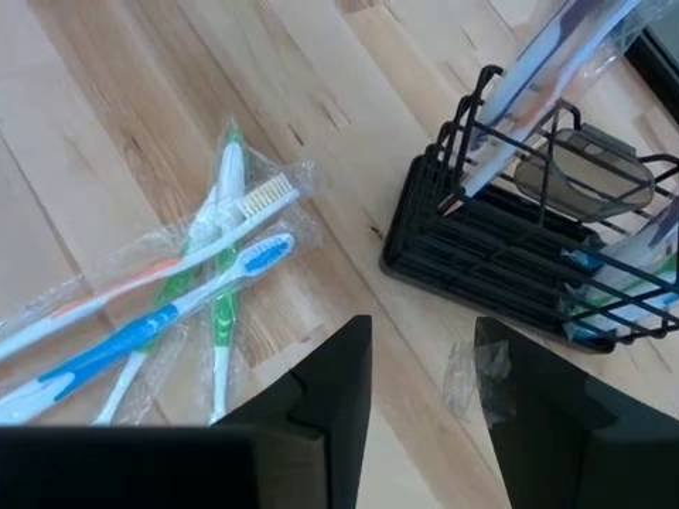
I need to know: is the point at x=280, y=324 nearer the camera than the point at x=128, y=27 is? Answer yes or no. Yes
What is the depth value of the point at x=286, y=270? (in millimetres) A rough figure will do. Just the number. 260
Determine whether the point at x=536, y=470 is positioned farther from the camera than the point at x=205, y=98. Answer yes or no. No
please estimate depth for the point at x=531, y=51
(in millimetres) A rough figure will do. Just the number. 178
